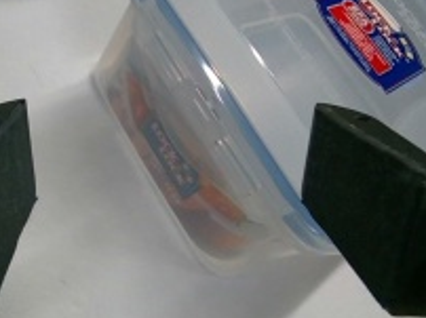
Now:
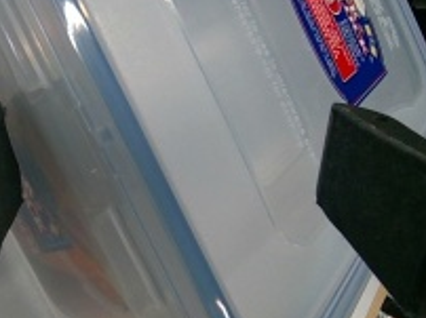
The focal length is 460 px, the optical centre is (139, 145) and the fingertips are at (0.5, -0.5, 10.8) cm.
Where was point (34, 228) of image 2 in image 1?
[177, 184]
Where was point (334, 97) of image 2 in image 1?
[370, 86]
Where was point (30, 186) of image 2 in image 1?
[173, 153]
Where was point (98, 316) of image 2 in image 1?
[225, 241]
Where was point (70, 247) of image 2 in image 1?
[200, 187]
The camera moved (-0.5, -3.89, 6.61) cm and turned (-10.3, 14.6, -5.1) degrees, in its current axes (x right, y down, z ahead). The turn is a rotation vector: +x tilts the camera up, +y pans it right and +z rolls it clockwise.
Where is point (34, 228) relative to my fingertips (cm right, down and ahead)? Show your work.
Match in image 1: (177, 184)
Lens distortion: small
Without the rotation = (177, 184) rotated by (10.3, -14.6, 5.1) degrees = (59, 99)
Parallax in y = 99 - 228 = -129 px
Pixels from centre = 99 - 145 = -46 px
Depth = (focal length * move down - pixels from centre * move ahead) / parallax = (460 * (-3.89) - (-46) * 6.61) / (-129) = (-1789.4 - (-304.06)) / (-129) = -1485.34 / (-129) = 11.5 cm
Right of the camera = (x - centre x) * depth / focal length = (34 - 139) * 11.5 / 460 = -2.6 cm
Down from the camera = (y - centre y) * depth / focal length = (228 - 145) * 11.5 / 460 = 2.1 cm
Offset = (right, down, depth) - fingertips = (-2.6, 2.1, 11.5) - (0.5, -0.5, 10.8) = (-3.1, 2.6, 0.7) cm
Would the fingertips close on that exact spot? no
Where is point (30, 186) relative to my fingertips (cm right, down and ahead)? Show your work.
Match in image 1: (173, 153)
Lens distortion: small
Without the rotation = (173, 153) rotated by (10.3, -14.6, 5.1) degrees = (57, 67)
Parallax in y = 67 - 186 = -119 px
Pixels from centre = 67 - 145 = -78 px
Depth = (focal length * move down - pixels from centre * move ahead) / parallax = (460 * (-3.89) - (-78) * 6.61) / (-119) = (-1789.4 - (-515.58)) / (-119) = -1273.82 / (-119) = 10.7 cm
Right of the camera = (x - centre x) * depth / focal length = (30 - 139) * 10.7 / 460 = -2.5 cm
Down from the camera = (y - centre y) * depth / focal length = (186 - 145) * 10.7 / 460 = 1.0 cm
Offset = (right, down, depth) - fingertips = (-2.5, 1.0, 10.7) - (0.5, -0.5, 10.8) = (-3.0, 1.5, -0.1) cm
Would the fingertips close on that exact spot? maybe
